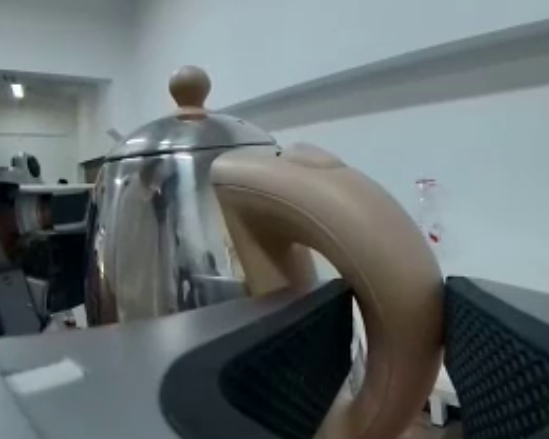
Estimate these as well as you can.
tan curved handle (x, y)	x=376, y=300
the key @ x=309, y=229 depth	Key not visible.
